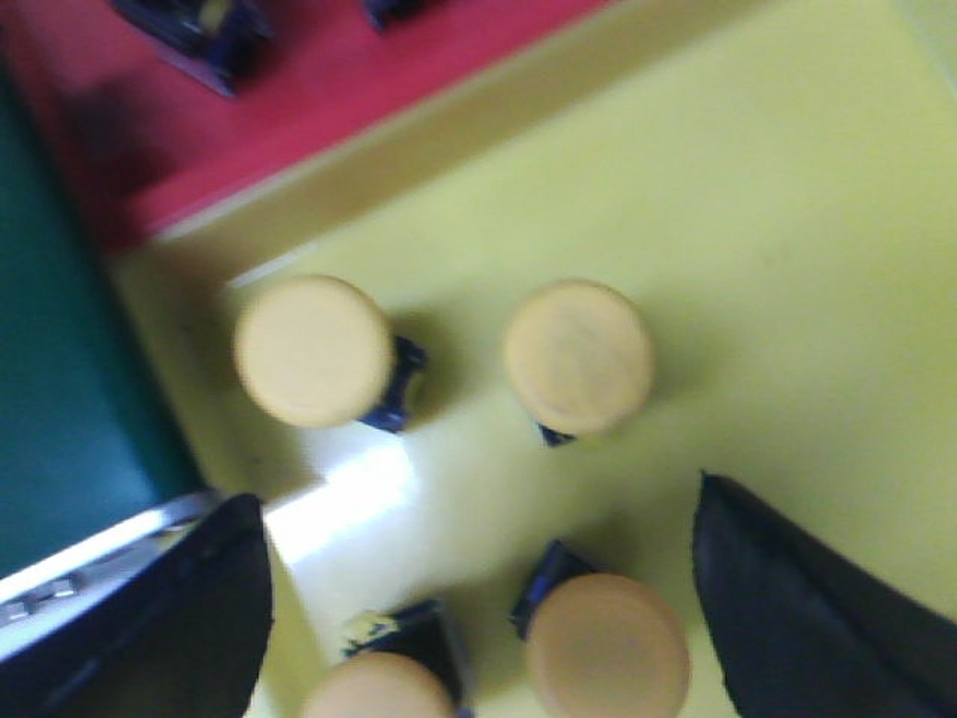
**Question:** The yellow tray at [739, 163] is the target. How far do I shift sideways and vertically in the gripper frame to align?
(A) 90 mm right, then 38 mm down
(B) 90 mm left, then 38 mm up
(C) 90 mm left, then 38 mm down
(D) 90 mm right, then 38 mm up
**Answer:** (D) 90 mm right, then 38 mm up

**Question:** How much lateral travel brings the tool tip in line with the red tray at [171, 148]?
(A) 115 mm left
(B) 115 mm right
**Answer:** (A) 115 mm left

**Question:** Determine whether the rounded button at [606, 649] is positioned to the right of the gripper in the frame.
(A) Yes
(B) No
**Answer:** (A) Yes

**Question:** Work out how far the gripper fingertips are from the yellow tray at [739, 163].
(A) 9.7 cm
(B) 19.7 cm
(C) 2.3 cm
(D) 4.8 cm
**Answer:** (B) 19.7 cm

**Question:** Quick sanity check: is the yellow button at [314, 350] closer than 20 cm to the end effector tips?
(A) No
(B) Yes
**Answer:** (B) Yes

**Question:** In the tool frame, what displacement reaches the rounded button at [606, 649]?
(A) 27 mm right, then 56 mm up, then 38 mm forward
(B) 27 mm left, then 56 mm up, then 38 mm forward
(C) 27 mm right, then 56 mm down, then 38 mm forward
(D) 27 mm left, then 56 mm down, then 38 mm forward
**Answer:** (C) 27 mm right, then 56 mm down, then 38 mm forward

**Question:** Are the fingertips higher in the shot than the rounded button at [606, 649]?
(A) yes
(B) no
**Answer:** (A) yes

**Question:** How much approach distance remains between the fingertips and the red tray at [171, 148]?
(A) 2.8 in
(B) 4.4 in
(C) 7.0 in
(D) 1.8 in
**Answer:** (C) 7.0 in

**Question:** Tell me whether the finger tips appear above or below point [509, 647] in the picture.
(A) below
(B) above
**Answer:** (B) above

